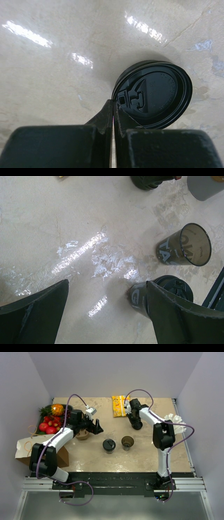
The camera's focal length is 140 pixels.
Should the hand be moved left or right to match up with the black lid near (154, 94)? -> My answer: right.
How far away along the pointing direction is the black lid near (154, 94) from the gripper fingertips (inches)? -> Looks like 0.9 inches.
